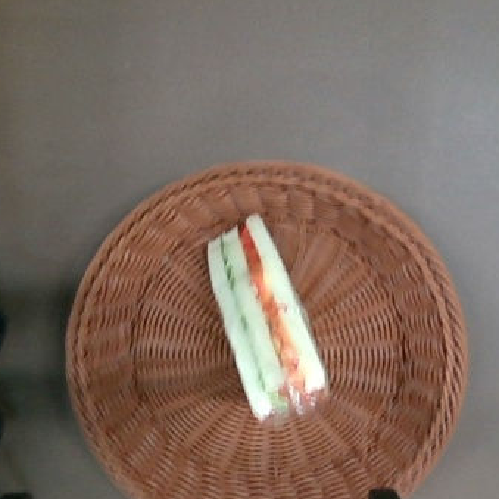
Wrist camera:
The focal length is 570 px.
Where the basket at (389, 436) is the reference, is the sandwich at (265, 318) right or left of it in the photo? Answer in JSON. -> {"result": "left"}
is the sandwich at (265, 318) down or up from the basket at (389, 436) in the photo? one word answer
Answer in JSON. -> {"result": "up"}
